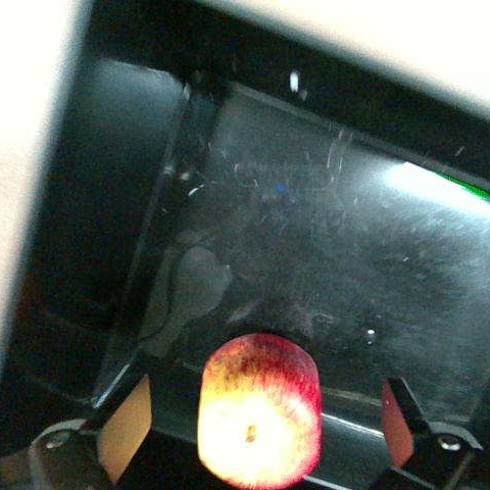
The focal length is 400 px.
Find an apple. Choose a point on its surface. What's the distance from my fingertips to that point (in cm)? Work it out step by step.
Where the fingertips would meet: pixel (266, 398), depth ~ 16.4 cm
Apple: pixel (259, 425), depth ~ 18.5 cm
Ahead = object depth - fingertip depth = 18.5 - 16.4 = 2.1 cm
Right of the fingertips ~ -0.4 cm
Down from the fingertips ~ 2.0 cm
Total distance = sqrt(ahead**2 + right**2 + down**2) = sqrt(2.1**2 + (-0.4)**2 + 2.0**2) = 2.9 cm
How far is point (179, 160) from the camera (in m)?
0.23
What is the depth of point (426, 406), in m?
0.25
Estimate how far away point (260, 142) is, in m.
0.22
